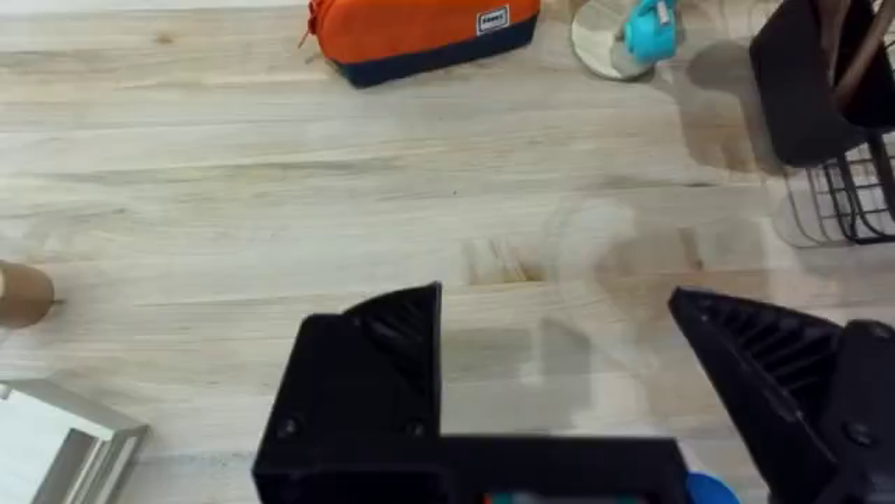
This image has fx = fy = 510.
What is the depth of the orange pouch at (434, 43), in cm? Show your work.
Real span: about 22.3 cm
Opposite edges: (319, 43), (527, 43)
Span in the image = 527 - 319 = 208 px
Depth = focal length * real span / span in the image = 510 * 22.3 / 208 = 54.7 cm
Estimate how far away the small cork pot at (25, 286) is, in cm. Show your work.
Real span: about 5.4 cm
Opposite edges: (27, 266), (27, 325)
Span in the image = 325 - 266 = 59 px
Depth = focal length * real span / span in the image = 510 * 5.4 / 59 = 46.7 cm
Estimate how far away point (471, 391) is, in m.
0.48
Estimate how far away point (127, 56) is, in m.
0.55
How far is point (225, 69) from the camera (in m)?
0.55
